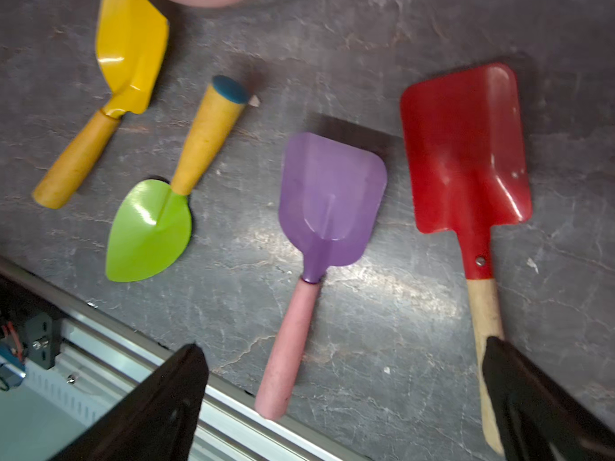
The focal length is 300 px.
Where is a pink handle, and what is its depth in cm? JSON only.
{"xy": [285, 358], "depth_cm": 22.2}
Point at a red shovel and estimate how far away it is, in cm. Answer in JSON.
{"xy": [458, 110], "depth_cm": 18.0}
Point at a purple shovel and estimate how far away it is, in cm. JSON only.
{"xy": [333, 176], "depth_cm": 20.8}
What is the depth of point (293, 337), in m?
0.222
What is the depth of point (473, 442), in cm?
21.5
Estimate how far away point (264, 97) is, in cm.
23.0
